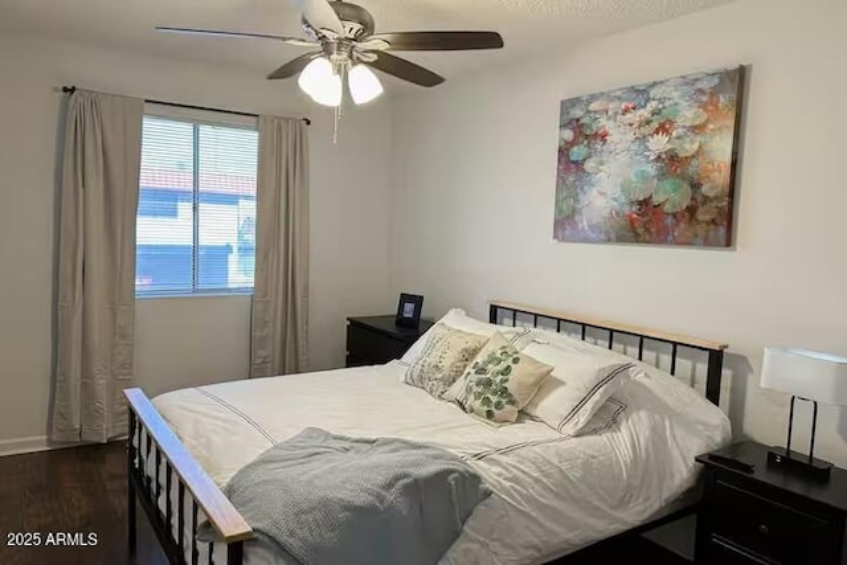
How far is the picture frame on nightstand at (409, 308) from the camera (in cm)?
437.1
